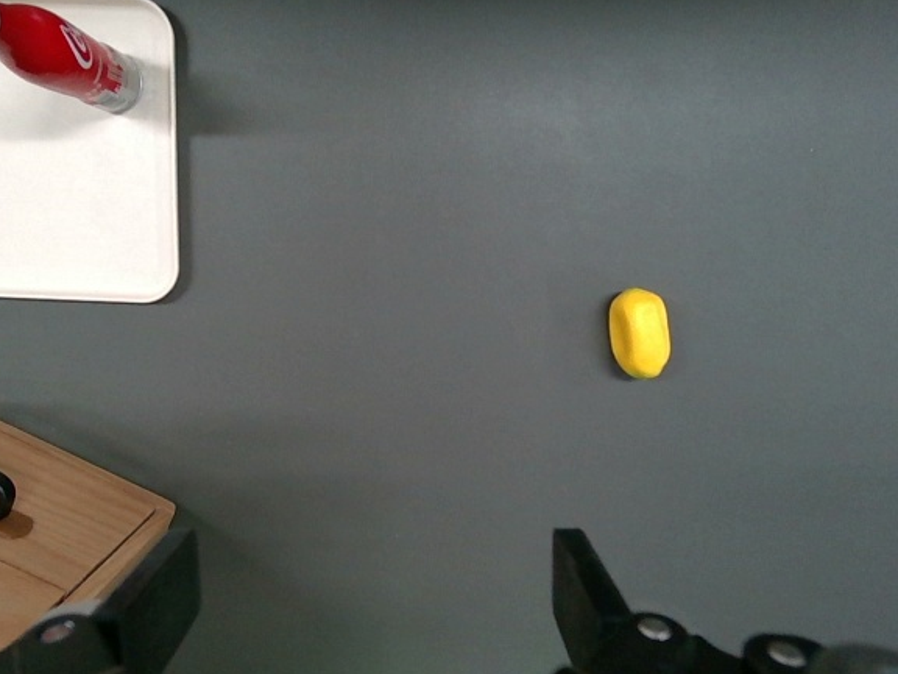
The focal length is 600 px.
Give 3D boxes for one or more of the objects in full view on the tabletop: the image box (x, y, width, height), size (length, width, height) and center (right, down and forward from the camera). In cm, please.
- yellow block: [608, 289, 62, 90], [8.0, 4.8, 4.5], [16.8, -0.5, 55.8] cm

